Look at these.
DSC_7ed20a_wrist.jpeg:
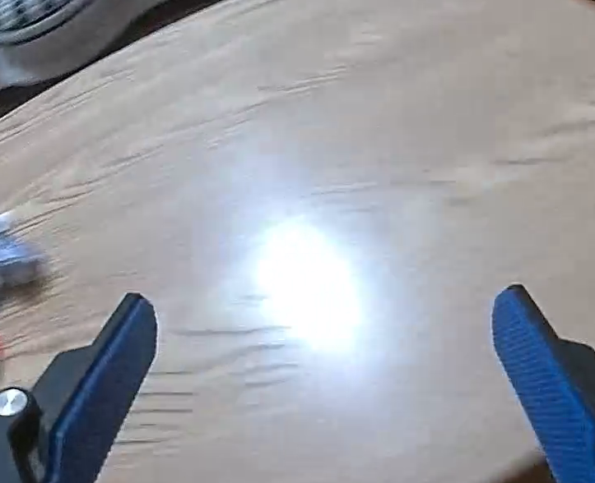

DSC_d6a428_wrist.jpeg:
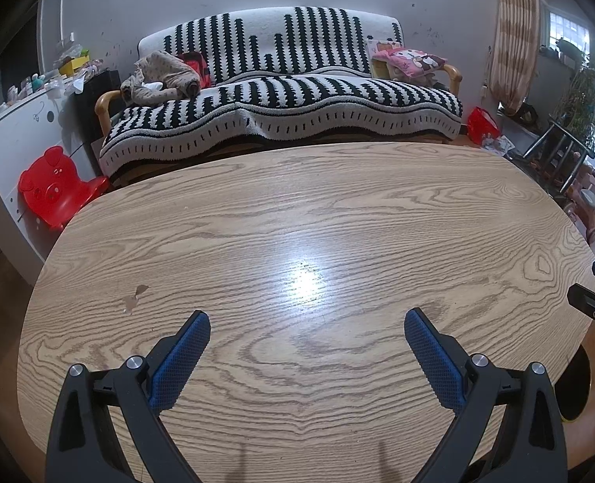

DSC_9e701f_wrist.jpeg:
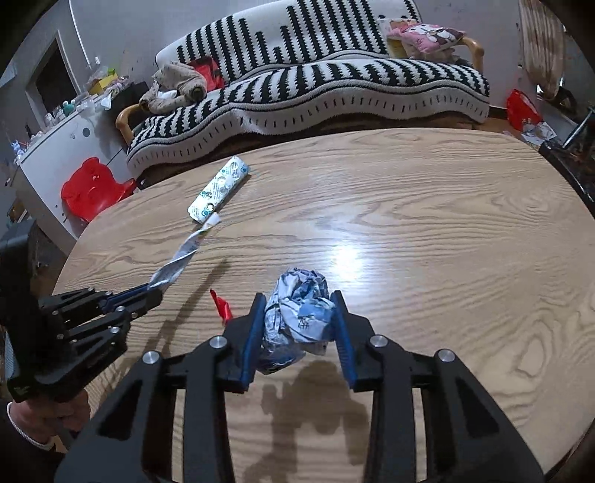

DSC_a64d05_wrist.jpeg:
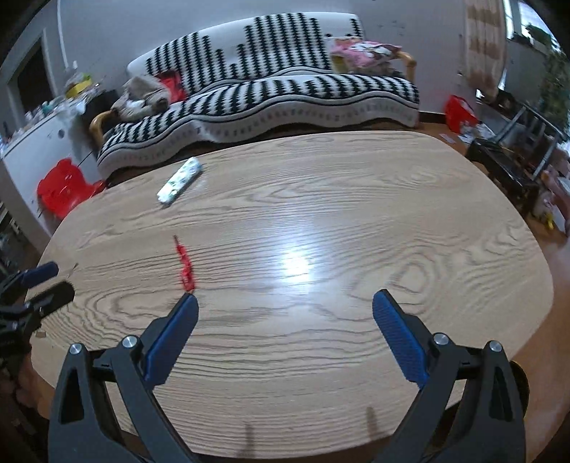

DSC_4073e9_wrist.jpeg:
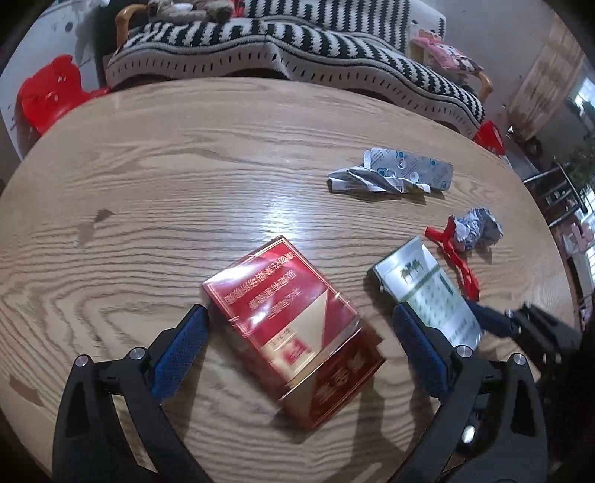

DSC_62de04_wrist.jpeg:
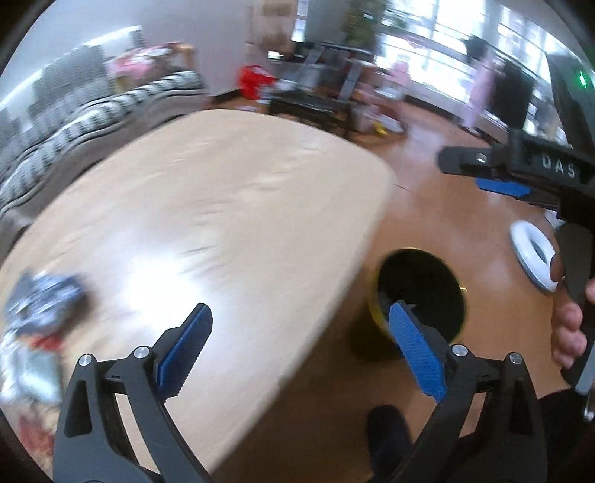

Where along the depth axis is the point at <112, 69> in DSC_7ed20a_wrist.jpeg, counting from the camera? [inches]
19.8
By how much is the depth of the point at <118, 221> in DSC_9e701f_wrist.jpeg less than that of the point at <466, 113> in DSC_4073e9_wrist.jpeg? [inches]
12.7
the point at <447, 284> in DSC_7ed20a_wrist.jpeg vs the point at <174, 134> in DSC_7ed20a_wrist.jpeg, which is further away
point at <174, 134> in DSC_7ed20a_wrist.jpeg
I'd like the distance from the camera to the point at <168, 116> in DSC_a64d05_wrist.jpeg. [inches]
31.4
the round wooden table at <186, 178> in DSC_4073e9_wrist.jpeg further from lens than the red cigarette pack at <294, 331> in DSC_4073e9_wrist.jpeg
yes
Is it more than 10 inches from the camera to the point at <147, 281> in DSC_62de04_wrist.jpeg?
no
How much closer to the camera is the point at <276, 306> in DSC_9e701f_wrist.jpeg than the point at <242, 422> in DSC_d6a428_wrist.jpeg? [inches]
1.5
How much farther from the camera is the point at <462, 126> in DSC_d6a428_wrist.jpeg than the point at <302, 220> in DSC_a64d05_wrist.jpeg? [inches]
54.6
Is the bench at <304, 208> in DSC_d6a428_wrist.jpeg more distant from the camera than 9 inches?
yes
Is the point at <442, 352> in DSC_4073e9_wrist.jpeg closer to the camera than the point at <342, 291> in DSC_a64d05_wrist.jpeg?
yes
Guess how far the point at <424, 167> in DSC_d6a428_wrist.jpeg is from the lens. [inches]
15.8
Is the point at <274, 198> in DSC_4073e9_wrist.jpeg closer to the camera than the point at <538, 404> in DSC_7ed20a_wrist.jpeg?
no
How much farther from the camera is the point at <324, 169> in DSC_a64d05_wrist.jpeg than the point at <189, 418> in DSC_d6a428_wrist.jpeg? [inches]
8.7
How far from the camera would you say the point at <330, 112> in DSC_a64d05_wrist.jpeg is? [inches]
31.6
